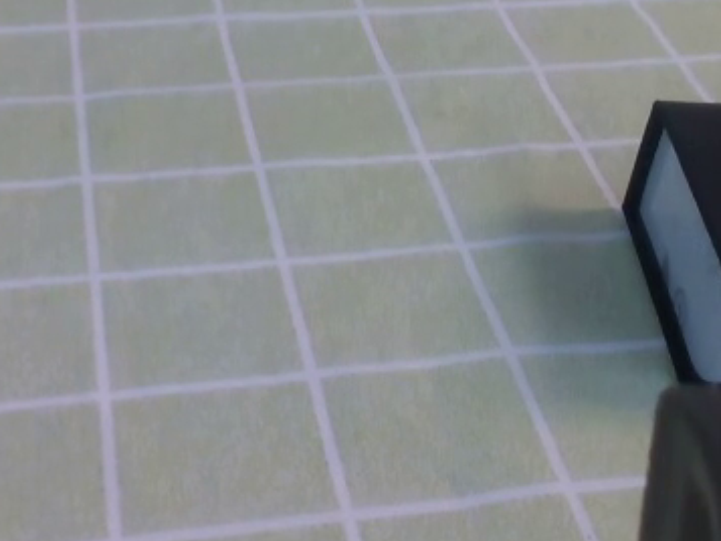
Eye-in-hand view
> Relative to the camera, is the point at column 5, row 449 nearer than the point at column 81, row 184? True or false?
true
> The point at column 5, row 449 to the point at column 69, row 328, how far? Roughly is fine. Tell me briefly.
Roughly 0.04 meters in a straight line.
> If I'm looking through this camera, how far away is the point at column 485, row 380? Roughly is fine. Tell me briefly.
Close to 0.29 meters.
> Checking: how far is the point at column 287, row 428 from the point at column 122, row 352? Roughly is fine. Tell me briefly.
They're about 0.05 meters apart.
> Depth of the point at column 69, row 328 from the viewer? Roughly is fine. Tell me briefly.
Roughly 0.30 meters.
